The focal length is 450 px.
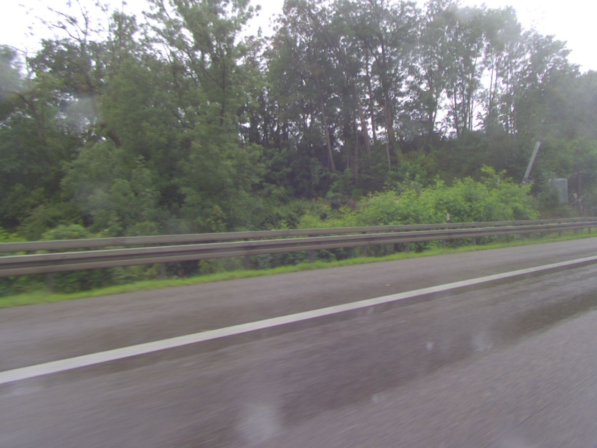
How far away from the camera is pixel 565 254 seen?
13172 millimetres

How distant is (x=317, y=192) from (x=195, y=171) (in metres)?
29.0

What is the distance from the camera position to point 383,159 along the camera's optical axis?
46.3 m

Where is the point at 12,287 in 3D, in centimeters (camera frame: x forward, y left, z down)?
(1188, 738, 155)

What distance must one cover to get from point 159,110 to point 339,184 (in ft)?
80.8

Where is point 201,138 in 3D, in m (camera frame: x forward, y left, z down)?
(21.22, 4.61, -3.91)

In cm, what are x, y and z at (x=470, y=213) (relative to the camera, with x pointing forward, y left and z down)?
(2157, -843, -52)

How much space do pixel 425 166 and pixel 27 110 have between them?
124 feet

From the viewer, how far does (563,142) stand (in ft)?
136

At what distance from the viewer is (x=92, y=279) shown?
12359 millimetres

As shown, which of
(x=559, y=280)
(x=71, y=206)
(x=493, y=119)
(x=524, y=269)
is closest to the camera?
(x=559, y=280)

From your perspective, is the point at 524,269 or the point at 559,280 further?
the point at 524,269

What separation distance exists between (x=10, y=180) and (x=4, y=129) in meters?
5.37

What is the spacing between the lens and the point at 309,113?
5671 cm

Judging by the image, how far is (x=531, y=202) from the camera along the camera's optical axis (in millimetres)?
29397

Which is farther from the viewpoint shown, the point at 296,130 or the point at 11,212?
the point at 296,130

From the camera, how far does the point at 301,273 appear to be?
976 centimetres

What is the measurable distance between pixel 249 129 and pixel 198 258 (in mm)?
49866

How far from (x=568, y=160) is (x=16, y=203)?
48711 mm

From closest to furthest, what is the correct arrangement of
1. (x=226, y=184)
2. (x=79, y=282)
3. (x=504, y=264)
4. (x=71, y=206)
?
(x=504, y=264)
(x=79, y=282)
(x=226, y=184)
(x=71, y=206)

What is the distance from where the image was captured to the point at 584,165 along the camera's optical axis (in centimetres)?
3838

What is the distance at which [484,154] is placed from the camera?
42.5 meters

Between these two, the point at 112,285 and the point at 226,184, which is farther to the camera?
the point at 226,184
